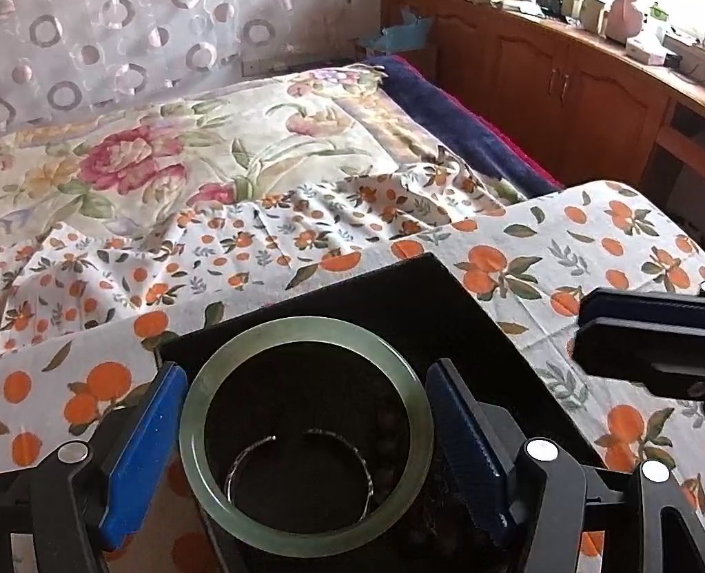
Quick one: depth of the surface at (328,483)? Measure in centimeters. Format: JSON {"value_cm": 15.8}
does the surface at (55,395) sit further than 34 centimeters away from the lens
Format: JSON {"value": false}
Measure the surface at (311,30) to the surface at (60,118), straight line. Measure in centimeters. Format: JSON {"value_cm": 125.0}
